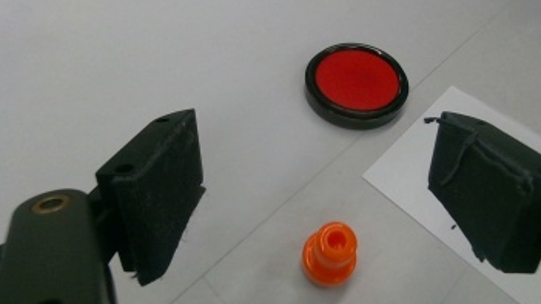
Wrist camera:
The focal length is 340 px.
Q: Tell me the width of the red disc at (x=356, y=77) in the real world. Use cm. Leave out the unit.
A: 5.4
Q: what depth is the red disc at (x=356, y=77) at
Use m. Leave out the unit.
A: 0.222
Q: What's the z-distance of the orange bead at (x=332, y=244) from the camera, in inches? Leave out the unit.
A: 5.7
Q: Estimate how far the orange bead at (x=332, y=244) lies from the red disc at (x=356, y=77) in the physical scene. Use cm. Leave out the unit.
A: 12.3
